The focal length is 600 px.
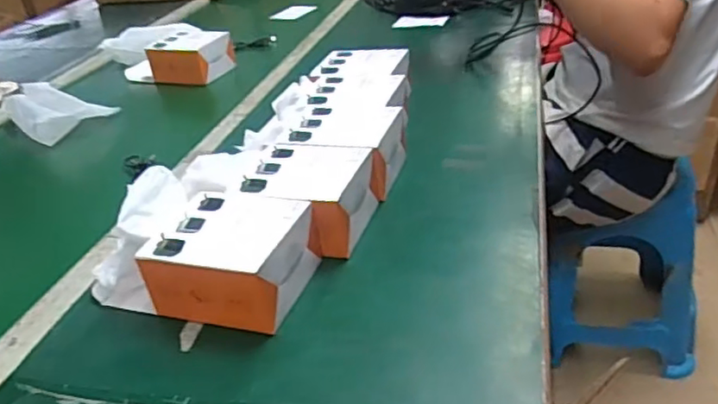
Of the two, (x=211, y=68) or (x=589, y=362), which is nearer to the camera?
(x=211, y=68)

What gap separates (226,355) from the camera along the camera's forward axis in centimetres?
45.5

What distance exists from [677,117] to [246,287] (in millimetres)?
897

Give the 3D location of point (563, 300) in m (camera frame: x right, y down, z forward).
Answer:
(0.463, 0.224, 1.360)

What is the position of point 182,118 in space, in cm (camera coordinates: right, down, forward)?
(-30.4, -14.3, 103.3)

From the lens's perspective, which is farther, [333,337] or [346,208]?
[346,208]

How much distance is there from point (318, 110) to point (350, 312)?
280 millimetres

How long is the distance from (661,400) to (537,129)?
0.876m

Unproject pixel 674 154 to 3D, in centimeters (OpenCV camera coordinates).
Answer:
(55.8, -8.3, 106.0)

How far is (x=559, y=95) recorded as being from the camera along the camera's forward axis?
1144 millimetres

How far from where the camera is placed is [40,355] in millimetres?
480

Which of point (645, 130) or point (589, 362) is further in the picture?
point (589, 362)

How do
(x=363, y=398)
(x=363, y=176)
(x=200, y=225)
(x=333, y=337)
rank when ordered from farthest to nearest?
1. (x=363, y=176)
2. (x=200, y=225)
3. (x=333, y=337)
4. (x=363, y=398)

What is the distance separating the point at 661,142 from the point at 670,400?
593 mm

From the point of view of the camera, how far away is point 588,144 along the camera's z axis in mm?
1048

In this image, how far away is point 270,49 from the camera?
4.026 feet

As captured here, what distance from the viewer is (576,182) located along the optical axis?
1.081 m

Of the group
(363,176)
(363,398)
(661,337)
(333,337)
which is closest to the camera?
(363,398)

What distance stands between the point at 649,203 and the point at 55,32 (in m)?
1.429

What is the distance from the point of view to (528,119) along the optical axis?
74.2 cm

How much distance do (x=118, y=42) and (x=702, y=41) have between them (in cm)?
106.2

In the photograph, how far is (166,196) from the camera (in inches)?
20.68

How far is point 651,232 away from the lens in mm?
1217
